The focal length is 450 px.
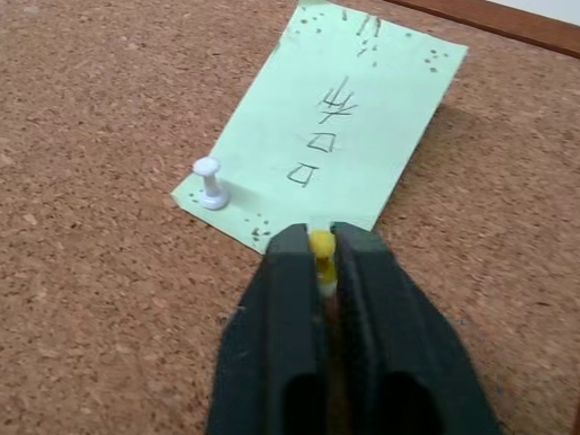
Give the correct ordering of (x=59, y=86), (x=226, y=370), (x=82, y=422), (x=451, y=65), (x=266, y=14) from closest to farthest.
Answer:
(x=226, y=370)
(x=82, y=422)
(x=451, y=65)
(x=59, y=86)
(x=266, y=14)

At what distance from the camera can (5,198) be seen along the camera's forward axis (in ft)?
0.38

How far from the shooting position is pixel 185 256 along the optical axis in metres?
0.11

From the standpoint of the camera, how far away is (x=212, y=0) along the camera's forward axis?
0.18 metres

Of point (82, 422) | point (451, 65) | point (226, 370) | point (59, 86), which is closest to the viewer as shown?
point (226, 370)

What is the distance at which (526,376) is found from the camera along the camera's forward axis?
3.66 inches

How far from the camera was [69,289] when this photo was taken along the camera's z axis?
100 millimetres

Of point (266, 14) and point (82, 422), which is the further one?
point (266, 14)

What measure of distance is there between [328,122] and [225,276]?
1.98 inches

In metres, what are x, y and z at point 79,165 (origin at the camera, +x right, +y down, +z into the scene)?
(-0.060, -0.015, 0.122)

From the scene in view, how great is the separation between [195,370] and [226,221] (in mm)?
37

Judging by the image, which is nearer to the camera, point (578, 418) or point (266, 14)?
point (578, 418)

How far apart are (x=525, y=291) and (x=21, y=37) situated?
0.608 feet

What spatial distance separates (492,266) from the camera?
0.11 metres

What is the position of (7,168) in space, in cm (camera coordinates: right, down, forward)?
(-8.1, -1.4, 12.1)

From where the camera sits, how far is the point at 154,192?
118 millimetres

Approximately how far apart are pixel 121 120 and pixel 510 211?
0.379ft

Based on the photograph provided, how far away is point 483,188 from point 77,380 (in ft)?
0.36

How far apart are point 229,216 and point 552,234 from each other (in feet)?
0.27

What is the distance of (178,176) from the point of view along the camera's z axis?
0.12 m

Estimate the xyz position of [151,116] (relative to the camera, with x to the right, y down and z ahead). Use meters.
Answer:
(-0.044, -0.032, 0.135)

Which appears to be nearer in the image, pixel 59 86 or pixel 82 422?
pixel 82 422

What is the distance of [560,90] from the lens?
14.7 cm
